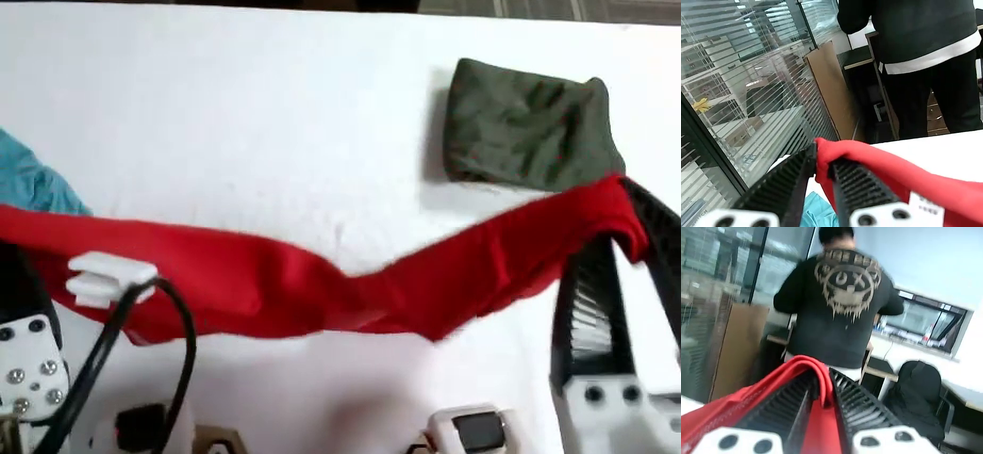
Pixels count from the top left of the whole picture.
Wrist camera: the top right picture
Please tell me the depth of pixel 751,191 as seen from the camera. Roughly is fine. Roughly 0.09 meters
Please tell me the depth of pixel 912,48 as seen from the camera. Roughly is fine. Roughly 0.75 meters
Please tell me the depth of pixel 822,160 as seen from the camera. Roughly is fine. Roughly 0.12 meters
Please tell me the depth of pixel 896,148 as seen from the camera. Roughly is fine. Roughly 0.60 meters
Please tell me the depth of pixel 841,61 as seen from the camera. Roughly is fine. Roughly 1.66 meters
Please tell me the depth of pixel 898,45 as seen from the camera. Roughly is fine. Roughly 0.76 meters
